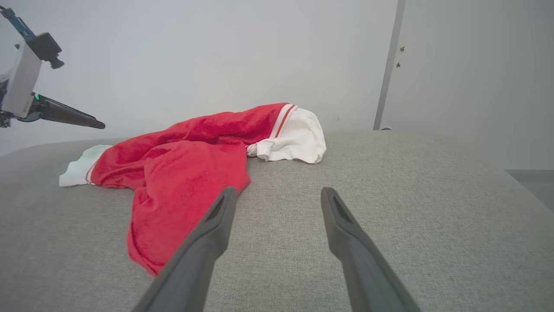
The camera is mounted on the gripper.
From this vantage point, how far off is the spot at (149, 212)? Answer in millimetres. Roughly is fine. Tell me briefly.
202 millimetres.
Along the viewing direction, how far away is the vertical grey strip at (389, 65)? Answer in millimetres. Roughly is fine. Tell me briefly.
Approximately 523 millimetres.
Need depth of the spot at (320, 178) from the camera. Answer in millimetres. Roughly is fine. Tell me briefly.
It's 303 millimetres away.
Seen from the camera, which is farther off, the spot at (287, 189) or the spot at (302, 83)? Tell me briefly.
The spot at (302, 83).
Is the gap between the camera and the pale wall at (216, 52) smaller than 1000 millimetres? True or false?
True
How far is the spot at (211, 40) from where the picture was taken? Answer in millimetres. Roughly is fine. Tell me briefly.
The spot at (211, 40) sits about 506 millimetres away.
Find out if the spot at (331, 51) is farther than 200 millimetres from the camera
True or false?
True
